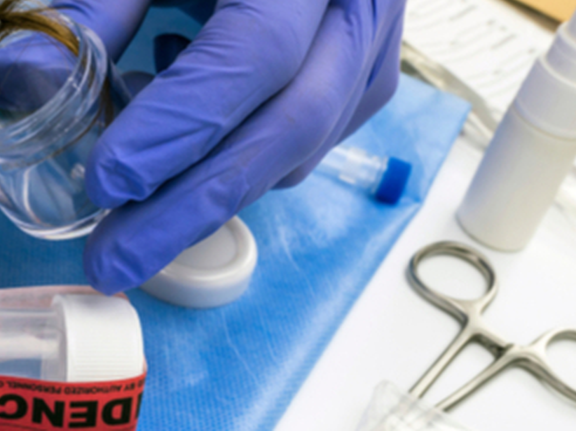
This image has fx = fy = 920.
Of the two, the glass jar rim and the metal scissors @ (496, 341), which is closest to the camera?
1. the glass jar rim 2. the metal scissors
1
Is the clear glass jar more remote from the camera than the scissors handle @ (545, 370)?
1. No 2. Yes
1
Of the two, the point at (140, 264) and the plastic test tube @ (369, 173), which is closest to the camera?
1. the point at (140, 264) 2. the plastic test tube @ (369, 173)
1
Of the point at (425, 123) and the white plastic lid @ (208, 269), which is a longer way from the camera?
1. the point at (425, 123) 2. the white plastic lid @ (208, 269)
1
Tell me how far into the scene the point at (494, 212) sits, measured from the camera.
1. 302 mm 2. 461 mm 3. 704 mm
1
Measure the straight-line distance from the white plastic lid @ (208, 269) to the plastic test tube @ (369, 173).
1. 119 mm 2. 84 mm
2
